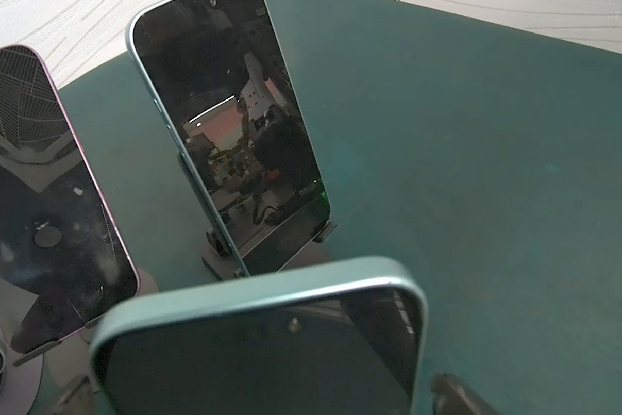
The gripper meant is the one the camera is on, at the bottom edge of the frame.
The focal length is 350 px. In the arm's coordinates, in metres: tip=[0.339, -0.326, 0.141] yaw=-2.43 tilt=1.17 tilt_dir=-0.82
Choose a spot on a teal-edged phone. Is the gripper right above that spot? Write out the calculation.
Teal-edged phone: at (256, 385)
Spot straight below the gripper: (259, 399)
Offset right in the image ≈ 0.002 m
Offset up in the image ≈ -0.003 m
Image right, in the arm's axes = (cos(yaw), sin(yaw)) = (cos(-2.43), sin(-2.43)) = (-0.757, -0.653)
Image up, in the arm's axes = (-sin(yaw), cos(yaw)) = (0.653, -0.757)
Move = offset right * image right + offset up * image up = 0.002 * (-0.757, -0.653) + (-0.003) * (0.653, -0.757) = (-0.003, 0.001) m
Goal = tip + move = (0.339, -0.326) + (-0.003, 0.001) = (0.336, -0.325) m
Distance to move = sqrt((-0.003)^2 + 0.001^2) = 0.003 m
Lined up (within 0.02 m)? 0.003 < 0.02, so yes
